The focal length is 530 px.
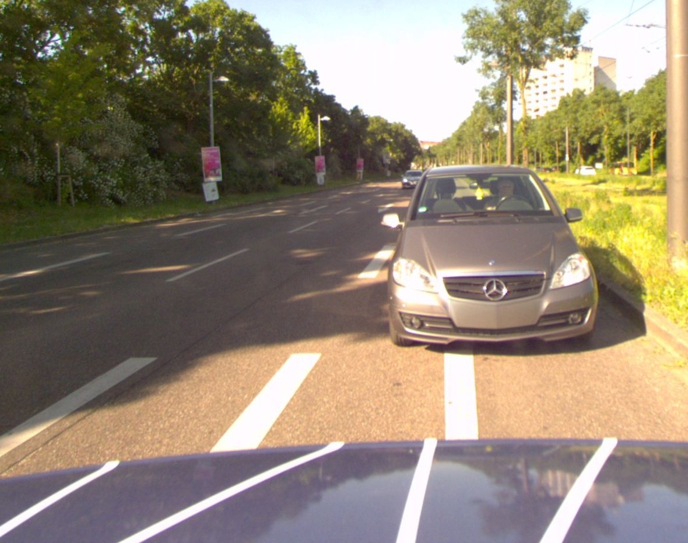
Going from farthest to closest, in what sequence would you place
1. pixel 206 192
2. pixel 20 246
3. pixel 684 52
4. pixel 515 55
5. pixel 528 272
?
pixel 206 192 > pixel 515 55 > pixel 20 246 > pixel 684 52 > pixel 528 272

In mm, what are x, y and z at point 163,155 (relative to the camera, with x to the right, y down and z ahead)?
(-9432, -6402, 29970)

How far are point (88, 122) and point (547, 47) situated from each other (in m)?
19.2

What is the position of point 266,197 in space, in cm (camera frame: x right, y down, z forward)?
(-423, -433, 3147)

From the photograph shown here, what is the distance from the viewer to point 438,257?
449 cm

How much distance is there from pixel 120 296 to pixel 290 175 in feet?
125

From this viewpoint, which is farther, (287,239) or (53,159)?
(53,159)

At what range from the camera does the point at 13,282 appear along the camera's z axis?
10.2 m

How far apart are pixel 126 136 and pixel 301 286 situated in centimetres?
2049

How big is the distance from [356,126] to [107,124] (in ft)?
122

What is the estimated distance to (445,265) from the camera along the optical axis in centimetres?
440

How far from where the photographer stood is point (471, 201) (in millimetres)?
5428

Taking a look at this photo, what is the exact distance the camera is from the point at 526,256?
426cm

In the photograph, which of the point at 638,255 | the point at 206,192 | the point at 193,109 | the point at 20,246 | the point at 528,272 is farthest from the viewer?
the point at 193,109

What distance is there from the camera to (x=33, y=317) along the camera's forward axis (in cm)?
752

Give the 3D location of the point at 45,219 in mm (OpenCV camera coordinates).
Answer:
(-9422, -1872, 19073)

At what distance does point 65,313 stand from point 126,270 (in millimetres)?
2984

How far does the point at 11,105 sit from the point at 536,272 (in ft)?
76.3

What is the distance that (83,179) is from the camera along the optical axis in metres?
21.8

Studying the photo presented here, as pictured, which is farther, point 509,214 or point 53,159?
point 53,159

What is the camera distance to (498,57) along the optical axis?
720 inches

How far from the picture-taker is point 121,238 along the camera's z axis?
16.3 m

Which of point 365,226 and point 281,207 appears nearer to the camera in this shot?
point 365,226
